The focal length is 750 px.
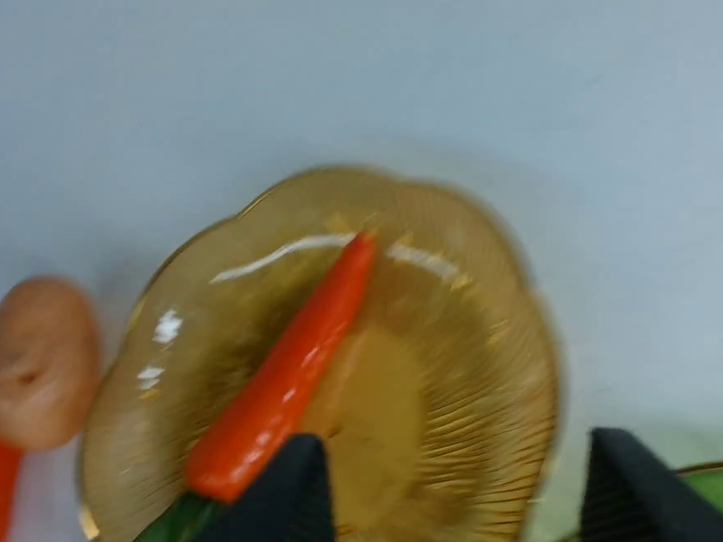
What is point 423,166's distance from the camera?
0.403 metres

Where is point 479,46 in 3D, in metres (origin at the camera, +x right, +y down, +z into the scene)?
(0.064, -0.123, 0.409)

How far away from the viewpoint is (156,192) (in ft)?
1.612

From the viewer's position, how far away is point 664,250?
332mm

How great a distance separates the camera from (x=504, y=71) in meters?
0.397

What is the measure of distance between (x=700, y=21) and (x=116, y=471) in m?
0.355

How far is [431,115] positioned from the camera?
0.411 metres

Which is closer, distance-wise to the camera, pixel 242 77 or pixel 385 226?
pixel 385 226

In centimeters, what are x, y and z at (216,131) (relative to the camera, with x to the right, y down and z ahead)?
(-9.0, -8.7, 48.2)

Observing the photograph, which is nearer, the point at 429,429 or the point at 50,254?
the point at 429,429

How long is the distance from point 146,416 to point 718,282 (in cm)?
28.1

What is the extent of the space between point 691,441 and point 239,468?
19.4 centimetres

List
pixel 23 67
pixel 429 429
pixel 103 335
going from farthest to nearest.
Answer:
1. pixel 23 67
2. pixel 103 335
3. pixel 429 429

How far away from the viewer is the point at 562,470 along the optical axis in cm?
31.0

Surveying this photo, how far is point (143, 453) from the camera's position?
37.7 cm

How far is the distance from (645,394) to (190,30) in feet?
1.235

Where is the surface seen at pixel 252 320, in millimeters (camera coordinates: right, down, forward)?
(-56, 26, 393)

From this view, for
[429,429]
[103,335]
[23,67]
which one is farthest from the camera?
[23,67]

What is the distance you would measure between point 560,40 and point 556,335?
0.522 ft

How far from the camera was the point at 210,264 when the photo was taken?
39.0cm

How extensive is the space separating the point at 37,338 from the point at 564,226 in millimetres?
263

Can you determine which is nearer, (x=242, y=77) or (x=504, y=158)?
(x=504, y=158)

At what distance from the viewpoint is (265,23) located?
48.8cm
